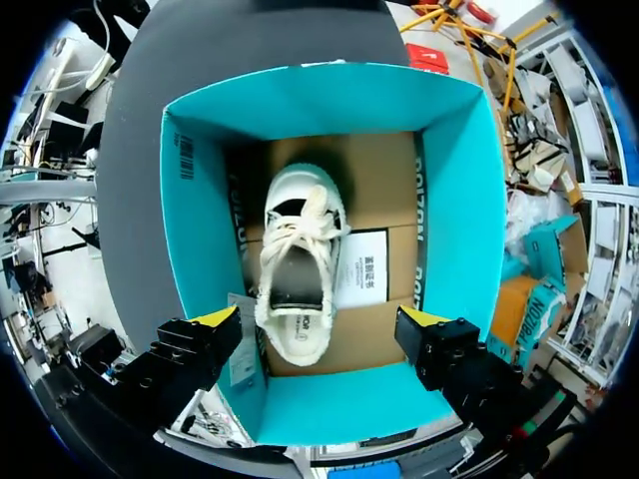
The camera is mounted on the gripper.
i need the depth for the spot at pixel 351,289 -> about 30.0 cm
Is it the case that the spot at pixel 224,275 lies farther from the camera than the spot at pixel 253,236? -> no
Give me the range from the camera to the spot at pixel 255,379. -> about 23.9 cm
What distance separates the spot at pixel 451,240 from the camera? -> about 21.4 cm
